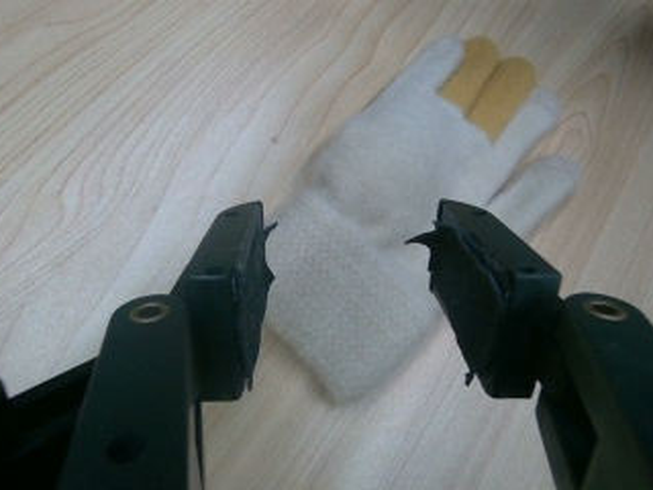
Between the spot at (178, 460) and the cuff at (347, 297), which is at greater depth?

The cuff at (347, 297).

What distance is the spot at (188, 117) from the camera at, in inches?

8.0in.

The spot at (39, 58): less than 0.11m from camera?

Nope.

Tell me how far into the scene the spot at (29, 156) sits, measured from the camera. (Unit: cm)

18.3cm.

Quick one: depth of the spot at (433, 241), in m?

0.115m.

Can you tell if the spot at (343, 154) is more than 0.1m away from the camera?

Yep.

